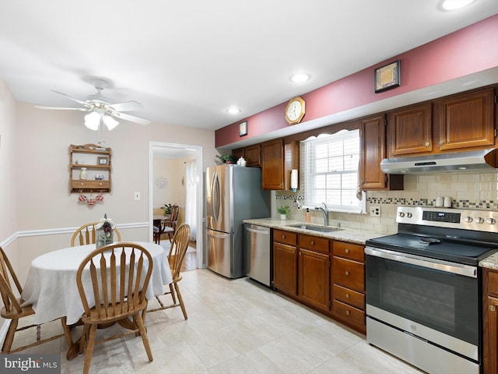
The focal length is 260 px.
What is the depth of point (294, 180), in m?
3.679
